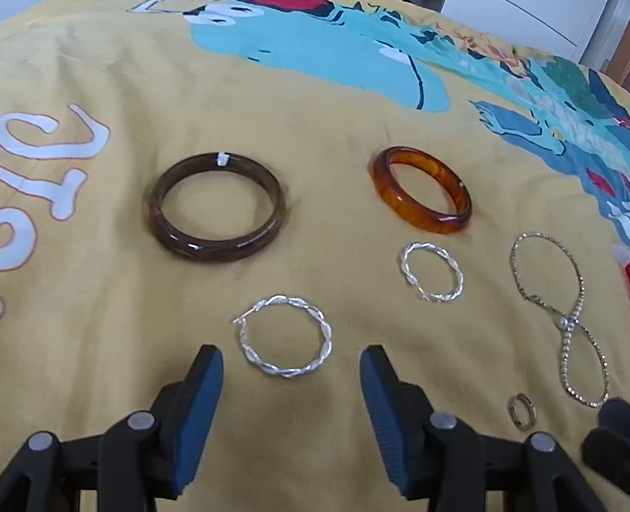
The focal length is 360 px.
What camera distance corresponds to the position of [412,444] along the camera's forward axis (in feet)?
0.230

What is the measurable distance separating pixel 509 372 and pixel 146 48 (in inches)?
15.94

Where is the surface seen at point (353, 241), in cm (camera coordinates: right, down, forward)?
(2.1, -0.8, 19.1)

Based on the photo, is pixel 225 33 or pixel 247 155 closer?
pixel 247 155

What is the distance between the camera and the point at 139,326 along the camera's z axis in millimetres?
127

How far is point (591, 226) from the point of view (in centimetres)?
28.0

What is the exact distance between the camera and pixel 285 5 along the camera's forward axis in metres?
0.494

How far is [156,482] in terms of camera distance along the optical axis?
59 mm

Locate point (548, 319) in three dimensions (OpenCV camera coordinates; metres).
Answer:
(0.155, 0.041, 0.195)

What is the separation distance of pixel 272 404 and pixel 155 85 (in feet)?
0.833

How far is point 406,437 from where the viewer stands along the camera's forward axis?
72 mm

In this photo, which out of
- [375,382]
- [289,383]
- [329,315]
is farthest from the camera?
[329,315]

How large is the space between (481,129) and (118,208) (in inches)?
13.61

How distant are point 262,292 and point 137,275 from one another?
5.7 cm

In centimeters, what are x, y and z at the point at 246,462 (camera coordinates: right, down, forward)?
(-2.3, 7.3, 10.8)

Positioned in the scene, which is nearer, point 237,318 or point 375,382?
point 375,382

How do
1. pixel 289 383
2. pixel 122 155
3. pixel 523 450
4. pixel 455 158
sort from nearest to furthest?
1. pixel 523 450
2. pixel 289 383
3. pixel 122 155
4. pixel 455 158

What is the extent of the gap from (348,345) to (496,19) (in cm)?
158.9

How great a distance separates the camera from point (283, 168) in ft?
0.700

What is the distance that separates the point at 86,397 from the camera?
0.102 m

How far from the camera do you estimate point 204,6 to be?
1.399 feet

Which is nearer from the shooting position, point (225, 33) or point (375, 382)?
point (375, 382)
